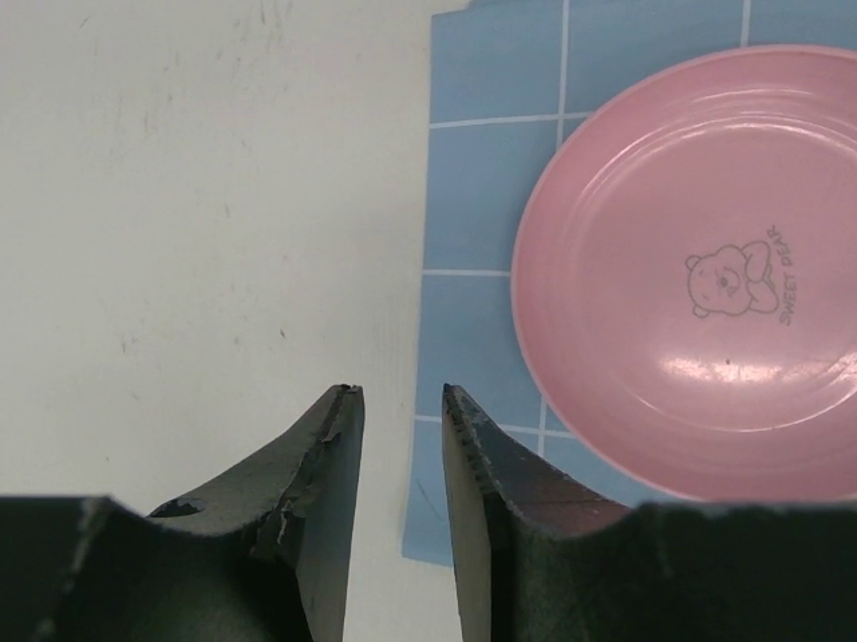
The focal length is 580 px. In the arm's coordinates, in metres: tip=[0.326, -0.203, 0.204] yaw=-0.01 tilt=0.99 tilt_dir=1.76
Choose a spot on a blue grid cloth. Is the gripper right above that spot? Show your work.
Blue grid cloth: at (537, 59)
Going straight down, the gripper lands at: (497, 387)
Offset right in the image ≈ 0.025 m
Offset up in the image ≈ 0.172 m
Image right, in the arm's axes = (cos(yaw), sin(yaw)) = (cos(-0.01), sin(-0.01)) = (1.000, -0.010)
Image up, in the arm's axes = (-sin(yaw), cos(yaw)) = (0.010, 1.000)
Move = offset right * image right + offset up * image up = 0.025 * (1.000, -0.010) + 0.172 * (0.010, 1.000) = (0.027, 0.172) m
Target = tip + move = (0.326, -0.203) + (0.027, 0.172) = (0.353, -0.031) m
Distance to move = sqrt(0.027^2 + 0.172^2) = 0.174 m
Lined up (within 0.02 m)? 0.174 >= 0.02, so no
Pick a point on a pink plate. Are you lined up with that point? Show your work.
Pink plate: at (738, 304)
Going straight down, the gripper lands at: (497, 387)
Offset right in the image ≈ 0.113 m
Offset up in the image ≈ 0.038 m
Image right, in the arm's axes = (cos(yaw), sin(yaw)) = (cos(-0.01), sin(-0.01)) = (1.000, -0.010)
Image up, in the arm's axes = (-sin(yaw), cos(yaw)) = (0.010, 1.000)
Move = offset right * image right + offset up * image up = 0.113 * (1.000, -0.010) + 0.038 * (0.010, 1.000) = (0.113, 0.037) m
Target = tip + move = (0.326, -0.203) + (0.113, 0.037) = (0.439, -0.166) m
Distance to move = sqrt(0.113^2 + 0.037^2) = 0.119 m
Lined up (within 0.02 m)? 0.119 >= 0.02, so no
